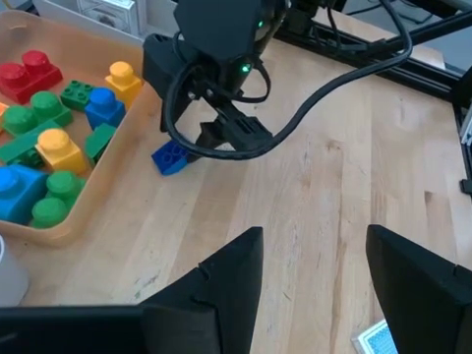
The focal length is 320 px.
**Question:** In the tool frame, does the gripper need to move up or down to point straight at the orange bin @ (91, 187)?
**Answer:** Down

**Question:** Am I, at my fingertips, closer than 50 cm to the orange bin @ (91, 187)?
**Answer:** Yes

